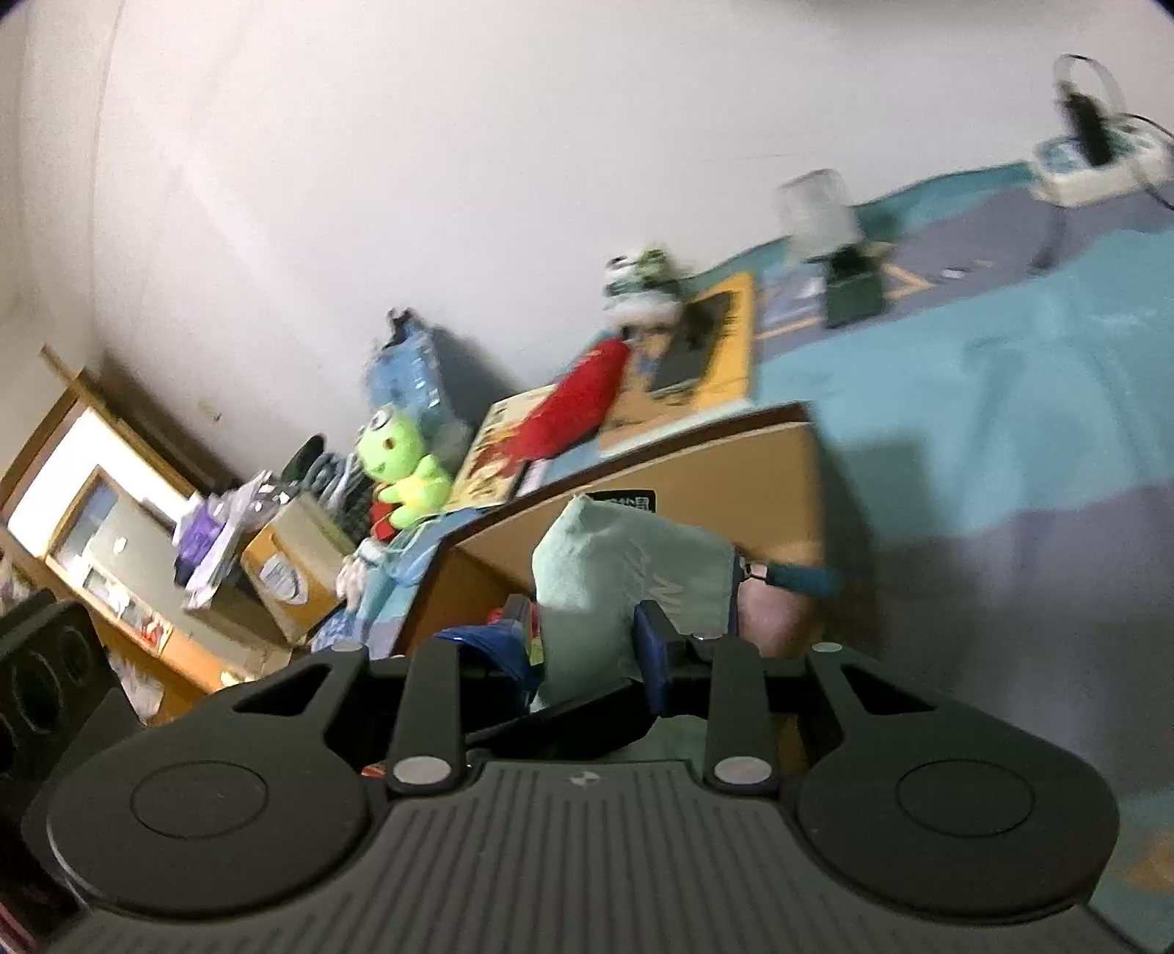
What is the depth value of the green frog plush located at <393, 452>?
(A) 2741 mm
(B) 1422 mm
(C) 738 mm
(C)
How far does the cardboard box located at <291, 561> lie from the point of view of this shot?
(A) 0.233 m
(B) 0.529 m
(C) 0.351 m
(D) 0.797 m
(D)
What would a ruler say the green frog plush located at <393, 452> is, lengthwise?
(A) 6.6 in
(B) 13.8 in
(A)
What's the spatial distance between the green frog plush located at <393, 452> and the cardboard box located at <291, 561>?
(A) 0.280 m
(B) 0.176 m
(A)
